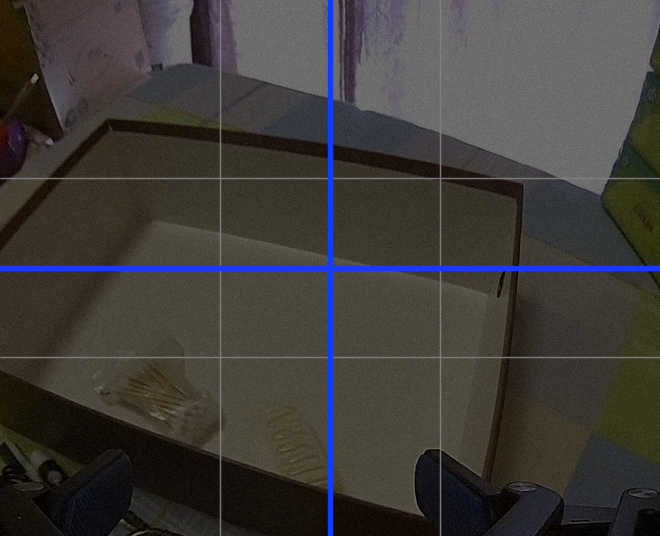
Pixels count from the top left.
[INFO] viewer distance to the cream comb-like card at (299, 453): 33.4 cm
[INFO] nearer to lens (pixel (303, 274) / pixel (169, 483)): pixel (169, 483)
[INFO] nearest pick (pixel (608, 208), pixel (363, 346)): pixel (363, 346)
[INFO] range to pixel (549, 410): 36.2 cm
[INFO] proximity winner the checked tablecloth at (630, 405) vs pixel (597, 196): the checked tablecloth at (630, 405)
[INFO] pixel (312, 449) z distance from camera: 33.6 cm
